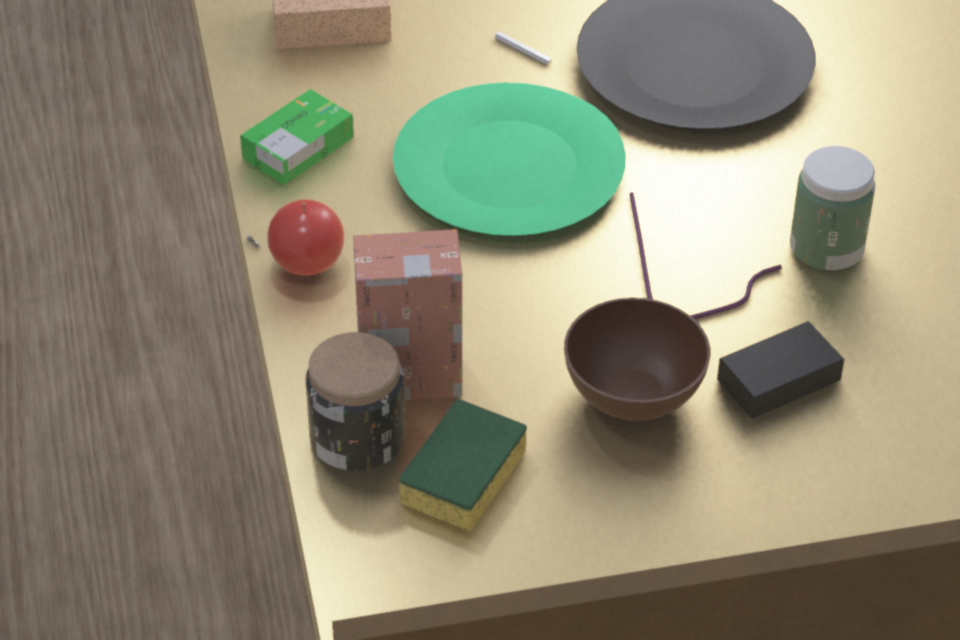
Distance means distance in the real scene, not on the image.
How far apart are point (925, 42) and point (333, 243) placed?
759 mm

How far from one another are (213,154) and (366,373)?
1.629m

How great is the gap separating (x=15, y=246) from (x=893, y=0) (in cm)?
147.8

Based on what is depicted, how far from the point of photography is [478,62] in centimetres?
252.2

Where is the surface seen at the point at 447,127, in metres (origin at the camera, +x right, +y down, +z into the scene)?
(-0.035, -0.207, 2.429)

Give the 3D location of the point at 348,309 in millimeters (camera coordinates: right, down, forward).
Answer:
(-131, -10, 2243)

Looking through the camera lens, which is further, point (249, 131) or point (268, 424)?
point (268, 424)

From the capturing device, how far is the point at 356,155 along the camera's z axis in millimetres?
2409

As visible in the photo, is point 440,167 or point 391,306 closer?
point 391,306

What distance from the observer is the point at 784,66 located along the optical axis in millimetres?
2503

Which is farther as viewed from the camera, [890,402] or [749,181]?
[749,181]

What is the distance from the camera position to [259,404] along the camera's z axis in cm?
321.9

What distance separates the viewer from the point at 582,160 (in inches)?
94.31

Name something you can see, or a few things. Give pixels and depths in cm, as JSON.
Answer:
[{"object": "bowl", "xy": [636, 357], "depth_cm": 218.7}]

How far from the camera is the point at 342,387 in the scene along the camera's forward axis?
2026 mm

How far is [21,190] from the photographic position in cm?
354.0

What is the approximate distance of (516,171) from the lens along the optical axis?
2385 mm

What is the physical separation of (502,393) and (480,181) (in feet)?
0.994
